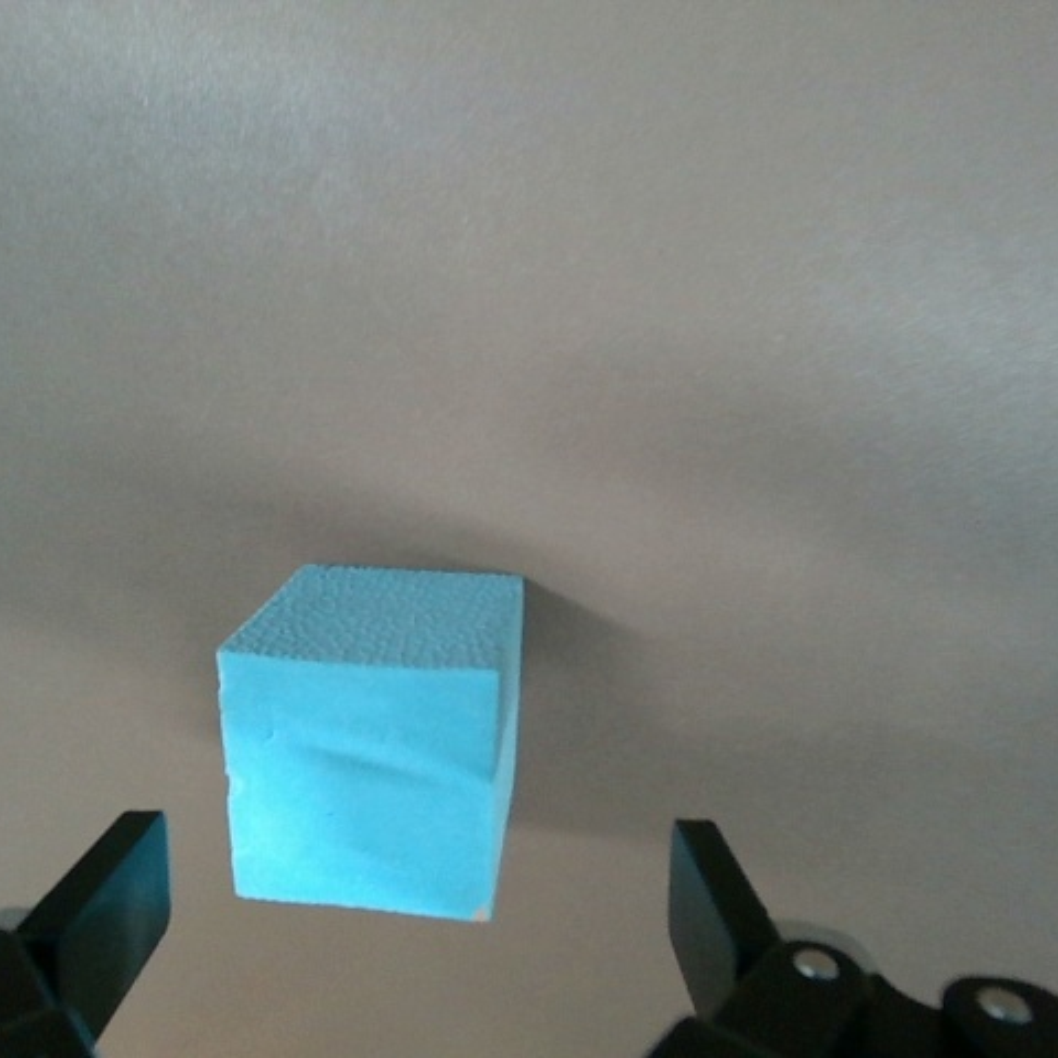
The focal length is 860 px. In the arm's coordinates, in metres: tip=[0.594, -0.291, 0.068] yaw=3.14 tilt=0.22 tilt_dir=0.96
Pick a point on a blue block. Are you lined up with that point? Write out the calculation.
Blue block: pixel (375, 737)
Spot straight below the gripper: (434, 815)
Offset right in the picture ≈ -0.011 m
Offset up in the picture ≈ 0.018 m
Picture right, in the arm's axes = (cos(yaw), sin(yaw)) = (cos(3.14), sin(3.14)) = (-1.000, 0.002)
Picture up, in the arm's axes = (-sin(yaw), cos(yaw)) = (-0.002, -1.000)
Move = offset right · picture right + offset up · picture up = -0.011 · (-1.000, 0.002) + 0.018 · (-0.002, -1.000) = (0.011, -0.018) m
Target = tip + move = (0.594, -0.291) + (0.011, -0.018) = (0.605, -0.309) m
Distance to move = √(0.011² + (-0.018)²) = 0.021 m
Lined up (within 0.02 m)? 0.021 ≥ 0.02, so no
